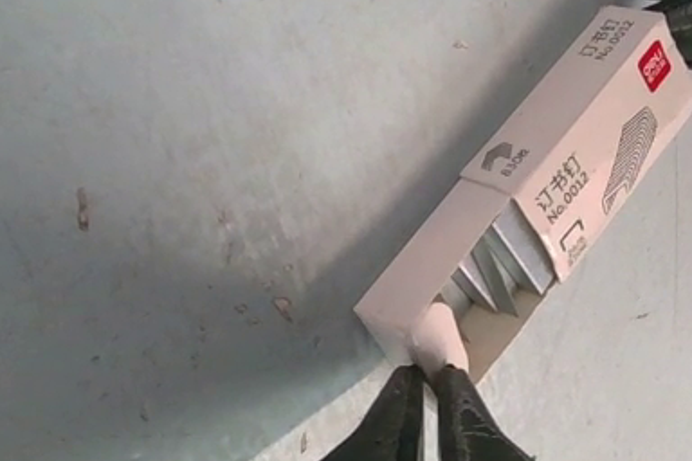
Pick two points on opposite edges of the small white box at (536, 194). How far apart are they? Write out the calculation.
Actual span ~ 3.1 cm
Edges: (481, 150), (594, 240)
Span in pixels = sqrt((594 - 481)**2 + (240 - 150)**2) = 144 px
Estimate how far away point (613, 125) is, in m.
0.159
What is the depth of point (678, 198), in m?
0.228
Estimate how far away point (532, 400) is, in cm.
20.3
